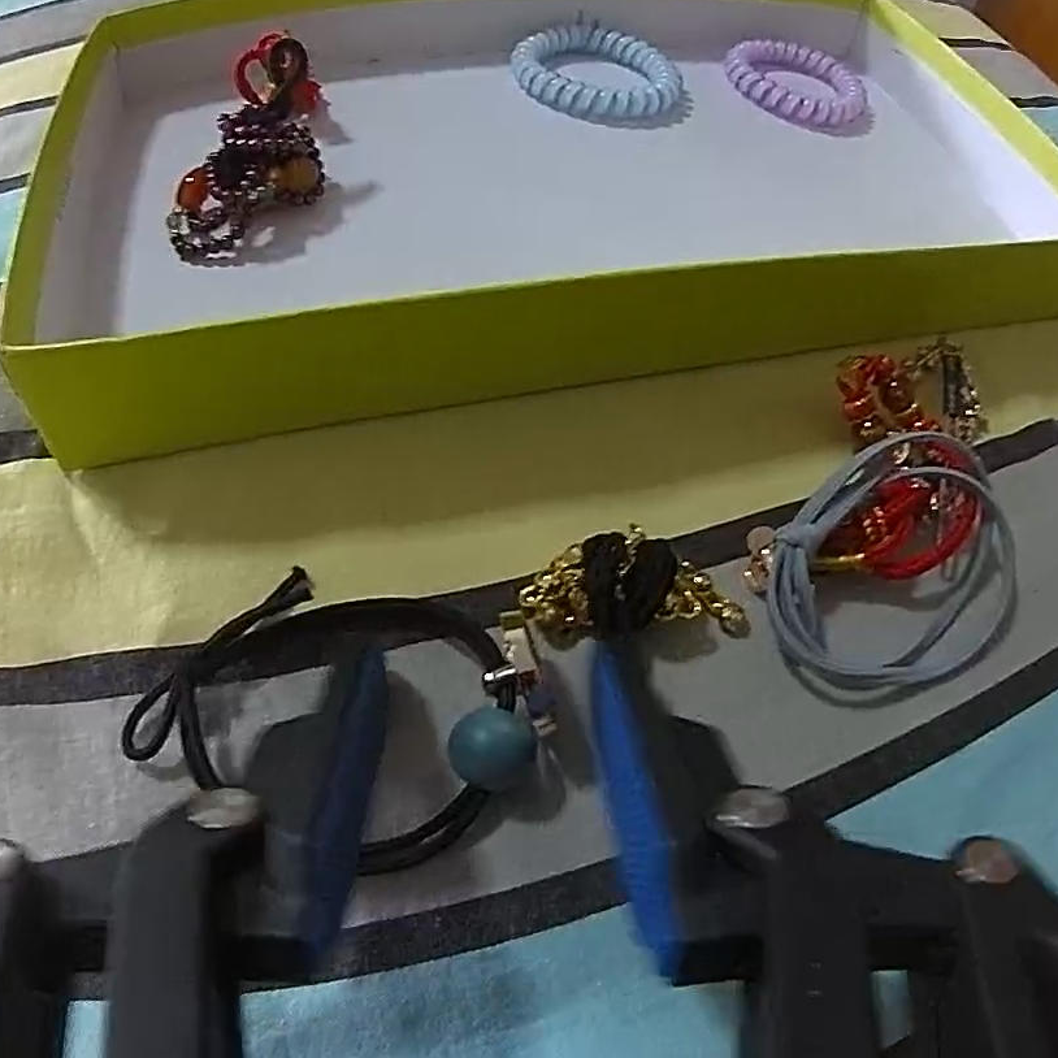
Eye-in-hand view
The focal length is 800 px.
Does a 1in opening suffice to grasp the green bead across its width?
Answer:
yes
How far away from the viewer does the green bead sit? Measure in inches. Round it.
Answer:
around 4in
